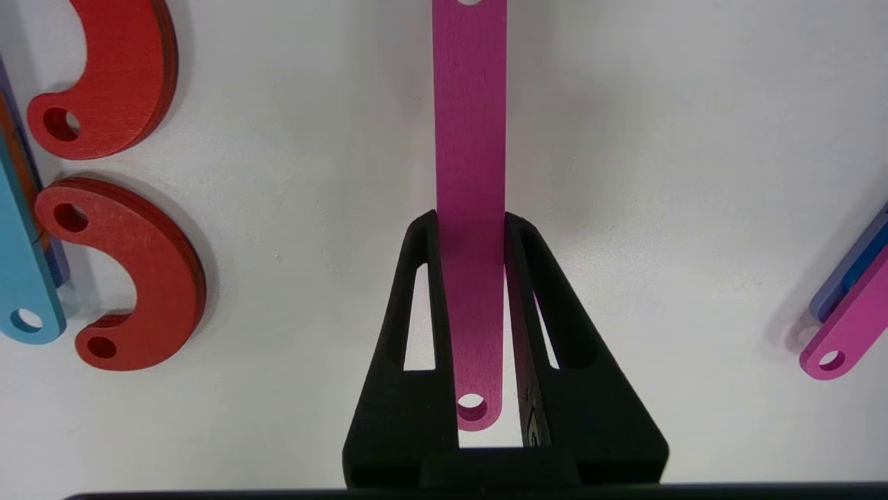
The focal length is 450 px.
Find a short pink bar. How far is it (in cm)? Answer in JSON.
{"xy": [470, 208], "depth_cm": 11.5}
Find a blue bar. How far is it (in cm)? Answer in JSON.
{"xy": [24, 278], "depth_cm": 14.4}
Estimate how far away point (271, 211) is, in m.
0.149
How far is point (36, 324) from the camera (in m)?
0.156
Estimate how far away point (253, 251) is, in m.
0.155
